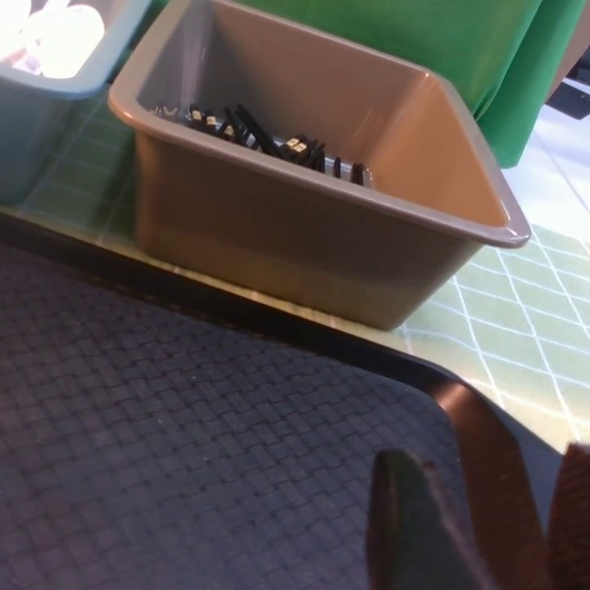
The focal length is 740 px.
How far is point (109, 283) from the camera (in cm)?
36.9
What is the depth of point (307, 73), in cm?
56.3
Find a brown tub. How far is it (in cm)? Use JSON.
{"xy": [339, 213], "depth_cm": 35.0}
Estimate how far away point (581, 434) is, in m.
0.383
